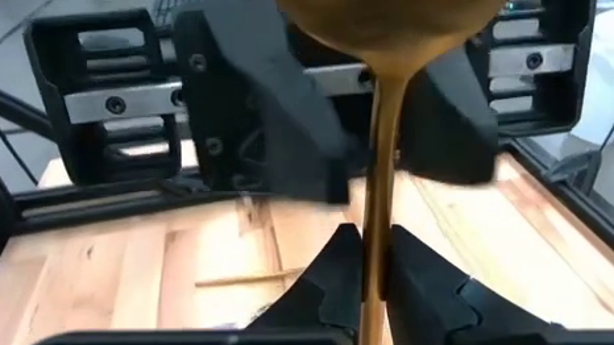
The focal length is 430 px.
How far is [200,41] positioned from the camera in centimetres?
12.2

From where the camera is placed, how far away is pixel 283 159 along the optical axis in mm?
96

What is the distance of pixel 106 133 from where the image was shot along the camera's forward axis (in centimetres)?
15.2

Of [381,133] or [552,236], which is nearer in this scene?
[381,133]

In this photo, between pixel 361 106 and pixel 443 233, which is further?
pixel 443 233

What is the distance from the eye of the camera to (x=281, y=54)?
10.7 centimetres

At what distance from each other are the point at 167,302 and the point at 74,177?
0.366 meters

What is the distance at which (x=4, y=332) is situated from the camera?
0.456 meters

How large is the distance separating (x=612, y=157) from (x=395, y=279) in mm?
2506

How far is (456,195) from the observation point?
0.589 m

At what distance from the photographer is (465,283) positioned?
2.82 inches

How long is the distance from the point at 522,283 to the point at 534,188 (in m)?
0.184

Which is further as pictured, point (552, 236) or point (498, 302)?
point (552, 236)

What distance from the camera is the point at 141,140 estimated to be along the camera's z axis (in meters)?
0.155

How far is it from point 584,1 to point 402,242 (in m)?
0.117

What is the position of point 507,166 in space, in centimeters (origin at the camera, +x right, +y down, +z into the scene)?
(30.9, -0.9, 63.5)

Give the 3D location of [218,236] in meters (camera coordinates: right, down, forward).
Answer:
(-0.111, 0.081, 0.552)
